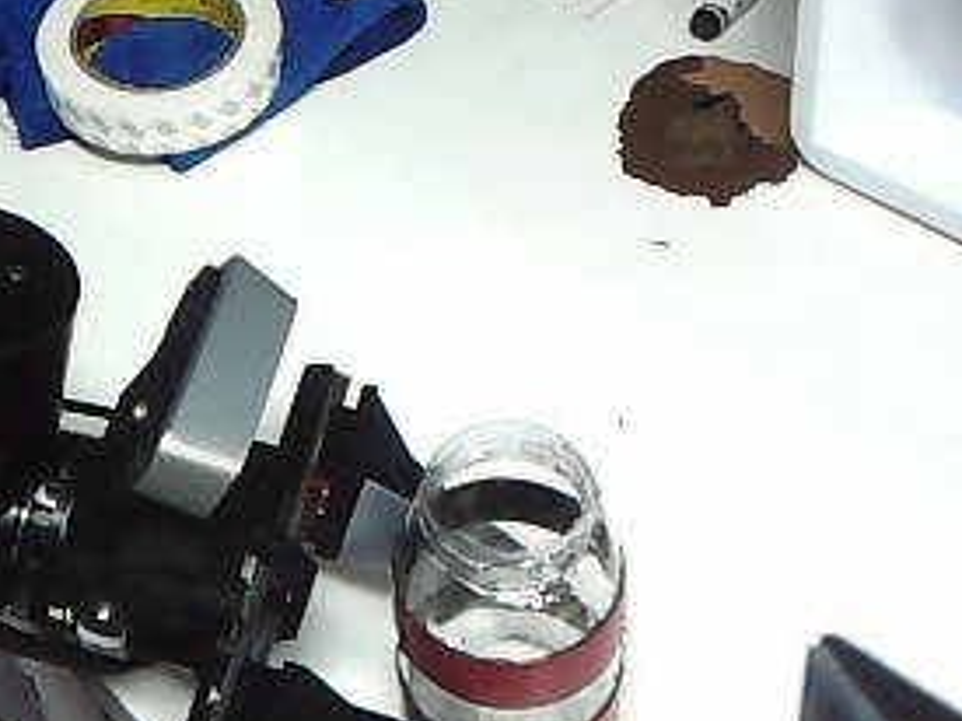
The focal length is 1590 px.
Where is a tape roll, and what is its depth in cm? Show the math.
Location: (127, 117)
Edges: (36, 54), (281, 54)
Size in the image = 281 - 36 = 245 px
Real size ~ 11.2 cm
Distance = focal length * real size / size in the image = 1590 * 11.2 / 245 = 72.7 cm
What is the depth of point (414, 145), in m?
0.724
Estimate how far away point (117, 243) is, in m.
0.701
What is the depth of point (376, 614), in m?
0.543
